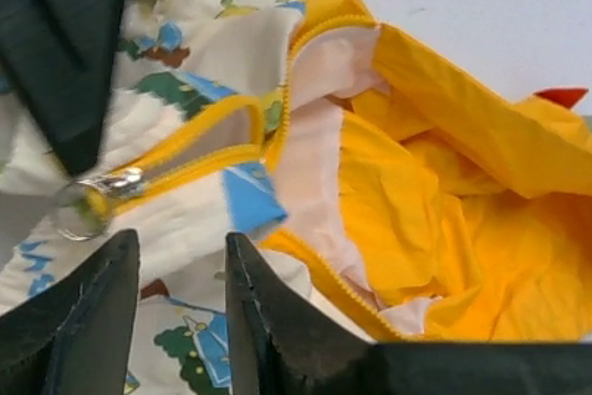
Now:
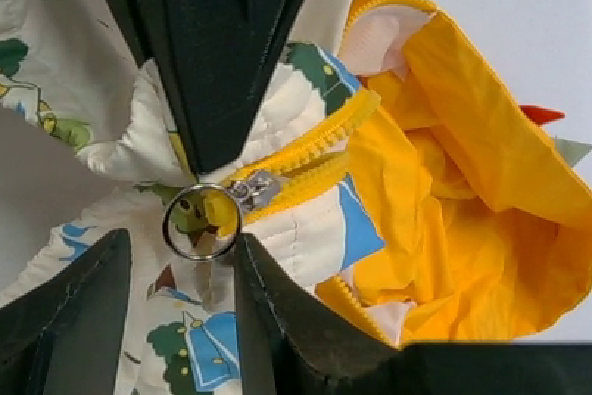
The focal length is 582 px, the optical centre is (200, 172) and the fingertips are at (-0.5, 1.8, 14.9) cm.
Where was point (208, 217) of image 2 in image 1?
[94, 209]
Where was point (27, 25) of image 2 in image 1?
out of view
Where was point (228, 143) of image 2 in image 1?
[86, 151]
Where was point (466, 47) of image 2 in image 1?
[416, 47]
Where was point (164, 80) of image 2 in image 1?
[35, 119]
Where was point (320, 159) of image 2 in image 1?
[190, 155]
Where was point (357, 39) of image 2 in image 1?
[315, 66]
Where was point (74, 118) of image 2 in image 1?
out of view
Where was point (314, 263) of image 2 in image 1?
[204, 232]
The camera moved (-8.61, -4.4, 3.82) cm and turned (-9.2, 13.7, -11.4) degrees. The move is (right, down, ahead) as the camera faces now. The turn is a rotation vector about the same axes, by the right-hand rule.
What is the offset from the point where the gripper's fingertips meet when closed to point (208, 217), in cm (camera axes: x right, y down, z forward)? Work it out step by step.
Same point in image 1: (94, 209)
Lens distortion: small
Without the rotation = (94, 209) rotated by (9.2, -13.7, 11.4) degrees = (-56, 76)
Parallax in x = -56 - 208 = -264 px
Pixels from centre = -56 - 200 = -256 px
Depth = (focal length * move right - pixels from centre * move ahead) / parallax = (582 * (-8.61) - (-256) * 3.82) / (-264) = (-5011.02 - (-977.92)) / (-264) = -4033.1 / (-264) = 15.3 cm
Right of the camera = (x - centre x) * depth / focal length = (208 - 200) * 15.3 / 582 = 0.2 cm
Down from the camera = (y - centre y) * depth / focal length = (217 - 172) * 15.3 / 582 = 1.2 cm
From the fingertips = (right, down, depth) - fingertips = (0.2, 1.2, 15.3) - (-0.5, 1.8, 14.9) = (0.7, -0.6, 0.4) cm
Would closing now pinch that exact spot? maybe
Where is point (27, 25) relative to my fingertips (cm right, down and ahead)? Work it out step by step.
Same point in image 1: out of view, so can't triangulate
Estimated depth: about 16.1 cm
Right of the camera = (x - centre x) * depth / focal length = (27 - 200) * 16.1 / 582 = -4.8 cm
Down from the camera = (y - centre y) * depth / focal length = (25 - 172) * 16.1 / 582 = -4.1 cm
From the fingertips = (right, down, depth) - fingertips = (-4.8, -4.1, 16.1) - (-0.5, 1.8, 14.9) = (-4.3, -5.9, 1.2) cm
Would closing now pinch that exact spot? no
